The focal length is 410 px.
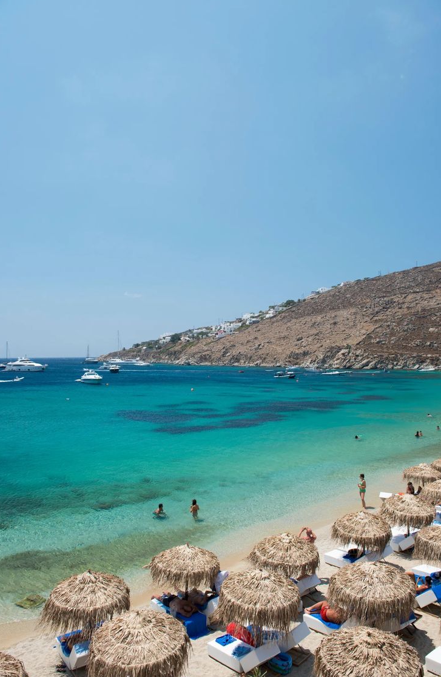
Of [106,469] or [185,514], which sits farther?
[106,469]

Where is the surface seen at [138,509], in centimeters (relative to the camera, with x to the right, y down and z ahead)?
(-326, 687, 1630)

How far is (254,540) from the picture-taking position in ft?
44.3

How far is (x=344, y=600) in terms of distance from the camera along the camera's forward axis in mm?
7557

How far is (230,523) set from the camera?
15.0 meters

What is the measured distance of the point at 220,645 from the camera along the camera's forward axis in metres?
7.45

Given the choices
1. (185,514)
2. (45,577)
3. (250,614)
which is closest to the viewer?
(250,614)

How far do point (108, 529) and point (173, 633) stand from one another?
30.1 ft

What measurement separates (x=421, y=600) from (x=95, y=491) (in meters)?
14.0

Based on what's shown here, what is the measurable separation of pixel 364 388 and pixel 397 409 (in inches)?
839

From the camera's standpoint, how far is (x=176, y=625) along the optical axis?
6446 millimetres

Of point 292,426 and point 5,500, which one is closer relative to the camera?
point 5,500

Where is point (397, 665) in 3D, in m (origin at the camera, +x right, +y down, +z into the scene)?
(2.37, 4.40, 5.50)

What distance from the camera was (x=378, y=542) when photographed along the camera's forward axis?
33.6 ft

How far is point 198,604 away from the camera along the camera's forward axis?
897cm

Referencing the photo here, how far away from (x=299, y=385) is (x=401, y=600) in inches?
2505

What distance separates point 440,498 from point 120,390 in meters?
59.6

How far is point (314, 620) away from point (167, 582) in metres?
3.08

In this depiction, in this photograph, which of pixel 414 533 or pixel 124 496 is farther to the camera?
pixel 124 496

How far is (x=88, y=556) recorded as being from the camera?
12.5 meters

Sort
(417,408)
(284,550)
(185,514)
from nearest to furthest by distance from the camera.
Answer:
(284,550), (185,514), (417,408)

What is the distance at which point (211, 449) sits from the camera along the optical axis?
2622cm

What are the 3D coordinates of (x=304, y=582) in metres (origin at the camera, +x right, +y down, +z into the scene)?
(1.97, 5.72, 9.56)
